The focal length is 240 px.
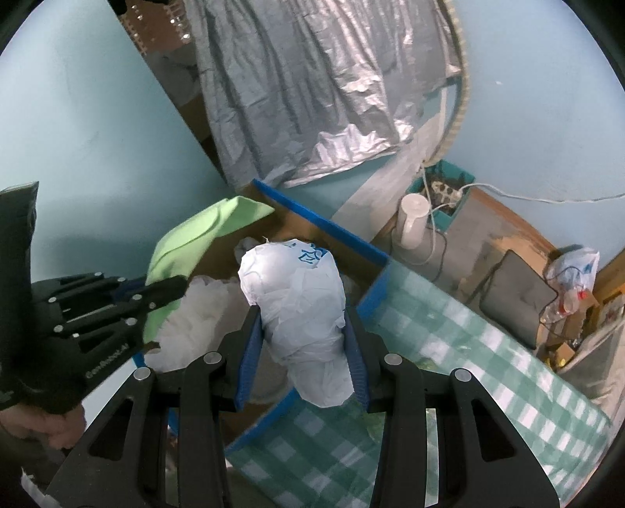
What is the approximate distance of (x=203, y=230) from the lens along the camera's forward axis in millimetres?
156

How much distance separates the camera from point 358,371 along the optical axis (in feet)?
0.252

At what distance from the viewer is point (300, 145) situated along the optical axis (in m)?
0.423

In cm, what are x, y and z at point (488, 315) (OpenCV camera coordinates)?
(63.7, 21.5, 62.4)

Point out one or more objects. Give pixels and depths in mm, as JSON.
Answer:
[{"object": "green checked tablecloth", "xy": [469, 352], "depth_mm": 242}, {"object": "light green cloth", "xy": [188, 242], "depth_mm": 157}, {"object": "knotted white plastic bag", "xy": [297, 309], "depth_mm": 101}, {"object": "open cardboard box", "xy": [336, 235], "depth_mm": 268}]

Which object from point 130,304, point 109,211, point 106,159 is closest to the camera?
point 130,304

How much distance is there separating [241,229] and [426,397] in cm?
34.1

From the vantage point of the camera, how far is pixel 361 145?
450 millimetres

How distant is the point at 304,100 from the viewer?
36.4cm

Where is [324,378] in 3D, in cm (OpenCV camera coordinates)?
(1.0, 5.6, 9.8)

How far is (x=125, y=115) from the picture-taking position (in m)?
0.224

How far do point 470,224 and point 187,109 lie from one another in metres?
1.273

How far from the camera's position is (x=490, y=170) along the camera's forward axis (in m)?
0.864

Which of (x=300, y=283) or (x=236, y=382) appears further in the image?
(x=300, y=283)

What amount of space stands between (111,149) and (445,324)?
521 millimetres

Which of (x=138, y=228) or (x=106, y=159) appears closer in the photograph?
(x=106, y=159)

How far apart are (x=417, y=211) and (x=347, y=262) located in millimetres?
707

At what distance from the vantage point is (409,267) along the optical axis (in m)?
1.025
